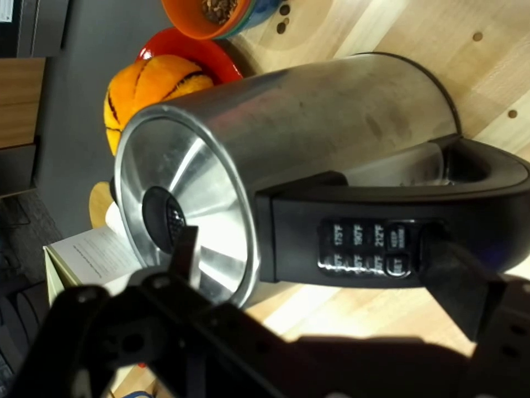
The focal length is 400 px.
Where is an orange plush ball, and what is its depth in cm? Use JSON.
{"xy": [162, 78], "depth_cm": 41.9}
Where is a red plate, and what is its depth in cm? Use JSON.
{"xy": [169, 43], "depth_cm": 48.2}
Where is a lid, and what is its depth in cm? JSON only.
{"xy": [179, 188], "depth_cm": 20.3}
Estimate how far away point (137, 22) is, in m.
2.319
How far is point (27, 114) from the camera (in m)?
3.494
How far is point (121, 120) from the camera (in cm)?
44.0
